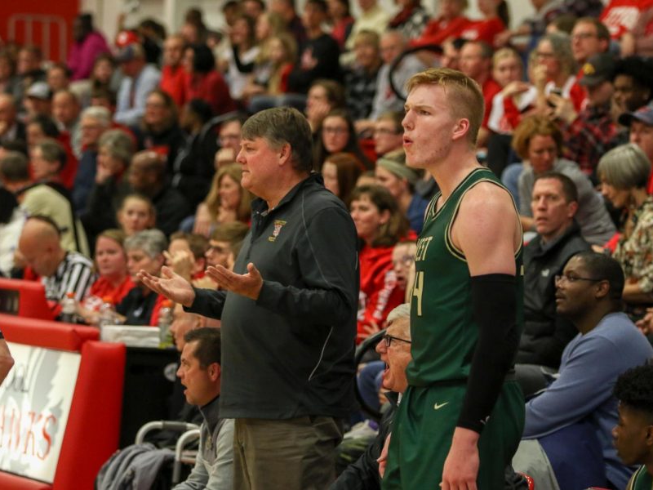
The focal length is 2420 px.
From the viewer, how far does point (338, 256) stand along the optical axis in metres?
9.45

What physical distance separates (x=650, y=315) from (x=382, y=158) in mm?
5682

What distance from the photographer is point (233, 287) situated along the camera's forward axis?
28.4 ft

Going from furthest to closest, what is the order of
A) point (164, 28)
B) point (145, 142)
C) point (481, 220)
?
point (164, 28), point (145, 142), point (481, 220)

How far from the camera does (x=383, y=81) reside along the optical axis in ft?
81.2

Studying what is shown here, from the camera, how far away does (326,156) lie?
68.4ft

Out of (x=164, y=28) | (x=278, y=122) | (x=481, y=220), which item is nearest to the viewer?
(x=481, y=220)

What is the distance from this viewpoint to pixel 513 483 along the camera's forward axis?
8.15 metres

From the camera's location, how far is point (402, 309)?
9639mm

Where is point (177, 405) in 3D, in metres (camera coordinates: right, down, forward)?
(-0.87, 0.94, 14.09)

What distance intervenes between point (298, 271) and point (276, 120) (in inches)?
26.5

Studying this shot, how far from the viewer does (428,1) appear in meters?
32.4

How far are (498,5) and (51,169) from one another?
522 centimetres

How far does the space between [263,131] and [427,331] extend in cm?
258

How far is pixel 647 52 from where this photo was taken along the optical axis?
21376 millimetres

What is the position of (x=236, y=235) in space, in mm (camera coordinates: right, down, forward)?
(-588, -61, 15761)

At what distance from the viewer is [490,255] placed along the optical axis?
276 inches

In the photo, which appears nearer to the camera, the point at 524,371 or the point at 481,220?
the point at 481,220

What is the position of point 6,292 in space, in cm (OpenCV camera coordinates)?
(-210, 31, 1592)

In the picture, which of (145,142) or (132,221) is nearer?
(132,221)

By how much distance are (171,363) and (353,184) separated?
188 inches

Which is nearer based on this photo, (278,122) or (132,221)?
(278,122)

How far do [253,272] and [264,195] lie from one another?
4.02ft
